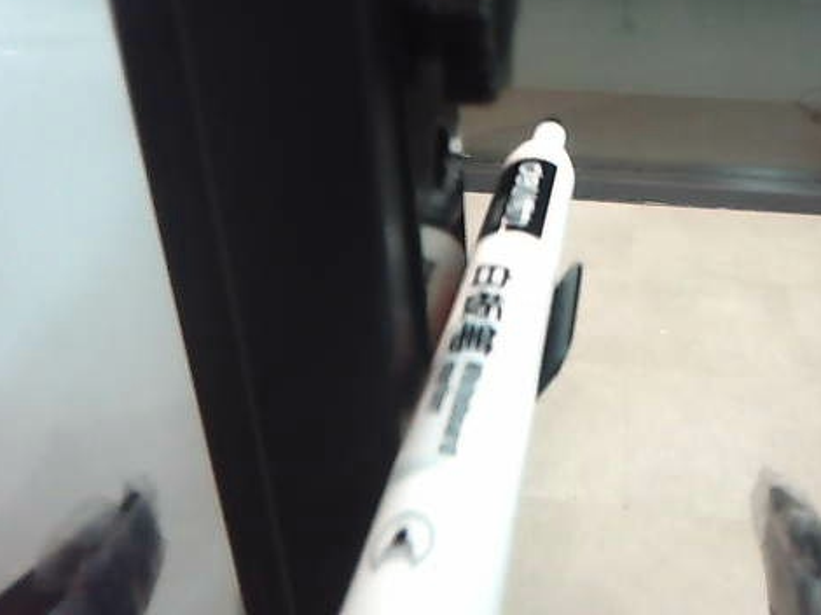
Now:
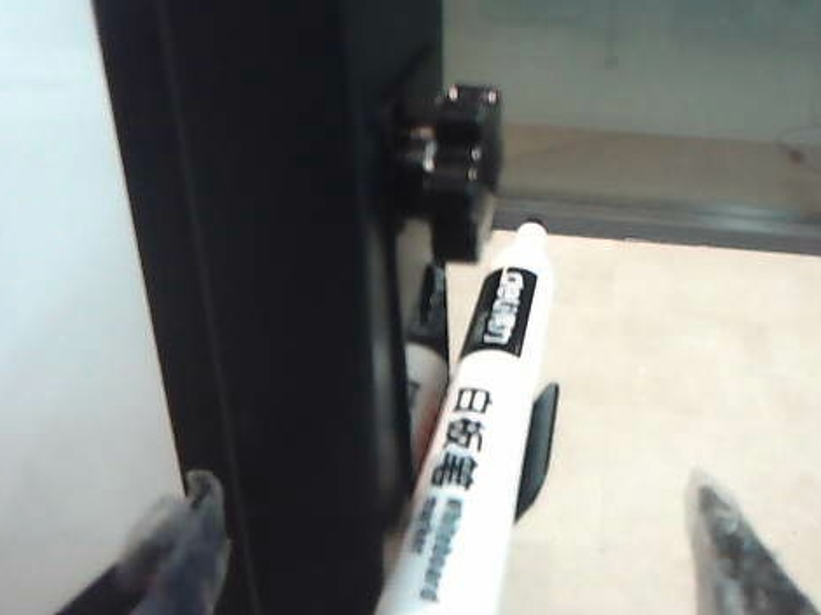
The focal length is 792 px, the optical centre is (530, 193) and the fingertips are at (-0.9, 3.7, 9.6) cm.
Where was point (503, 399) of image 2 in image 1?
[524, 275]
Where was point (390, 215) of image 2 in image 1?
[397, 62]
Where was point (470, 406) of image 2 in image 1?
[489, 280]
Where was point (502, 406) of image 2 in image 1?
[522, 283]
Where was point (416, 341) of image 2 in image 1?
[431, 223]
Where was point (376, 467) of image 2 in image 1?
[390, 338]
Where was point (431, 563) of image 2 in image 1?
[449, 421]
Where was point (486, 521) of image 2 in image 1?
[508, 387]
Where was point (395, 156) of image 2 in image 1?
out of view
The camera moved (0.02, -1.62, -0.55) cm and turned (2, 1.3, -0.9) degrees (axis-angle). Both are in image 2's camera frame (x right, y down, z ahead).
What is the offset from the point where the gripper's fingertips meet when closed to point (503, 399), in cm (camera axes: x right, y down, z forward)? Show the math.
Same point in image 1: (524, 275)
Lens distortion: small
With the camera's turn undone = (524, 275) rotated by (-2, -1.3, 0.9) degrees = (504, 303)
Shift in y = 303 - 399 = -96 px
Pixels from centre = 303 - 193 = 110 px
Depth = (focal length × move down - pixels from centre × move ahead) / shift = (792 × (-1.62) - 110 × (-0.55)) / (-96) = (-1283.04 - (-60.5)) / (-96) = -1222.54 / (-96) = 12.7 cm
Right of the camera = (x - centre x) × depth / focal length = (503 - 530) × 12.7 / 792 = -0.4 cm
Down from the camera = (y - centre y) × depth / focal length = (399 - 193) × 12.7 / 792 = 3.3 cm
From the fingertips = (right, down, depth) - fingertips = (-0.4, 3.3, 12.7) - (-0.9, 3.7, 9.6) = (0.5, -0.4, 3.1) cm
Between the fingers? no
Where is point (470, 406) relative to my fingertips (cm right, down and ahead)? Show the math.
Same point in image 1: (489, 280)
Lens distortion: small
With the camera's turn undone = (489, 280) rotated by (-2, -1.3, 0.9) degrees = (469, 307)
Shift in y = 307 - 406 = -99 px
Pixels from centre = 307 - 193 = 114 px
Depth = (focal length × move down - pixels from centre × move ahead) / shift = (792 × (-1.62) - 114 × (-0.55)) / (-99) = (-1283.04 - (-62.7)) / (-99) = -1220.34 / (-99) = 12.3 cm
Right of the camera = (x - centre x) × depth / focal length = (470 - 530) × 12.3 / 792 = -0.9 cm
Down from the camera = (y - centre y) × depth / focal length = (406 - 193) × 12.3 / 792 = 3.3 cm
From the fingertips = (right, down, depth) - fingertips = (-0.9, 3.3, 12.3) - (-0.9, 3.7, 9.6) = (0.0, -0.4, 2.7) cm
Between the fingers? no
